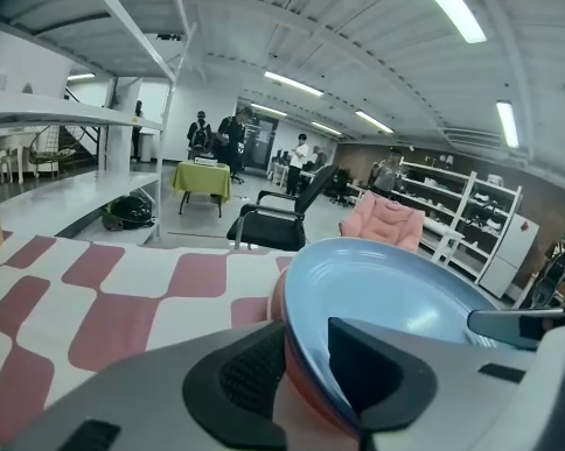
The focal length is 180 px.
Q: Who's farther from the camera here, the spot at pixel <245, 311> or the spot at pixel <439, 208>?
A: The spot at pixel <439, 208>.
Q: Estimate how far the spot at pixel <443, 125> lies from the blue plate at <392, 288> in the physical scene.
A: Approx. 464.9 cm.
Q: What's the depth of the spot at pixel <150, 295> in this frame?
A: Approx. 15.4 cm.
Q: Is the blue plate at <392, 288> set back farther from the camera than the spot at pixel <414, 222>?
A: No.
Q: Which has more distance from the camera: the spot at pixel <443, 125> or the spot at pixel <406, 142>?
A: The spot at pixel <406, 142>.
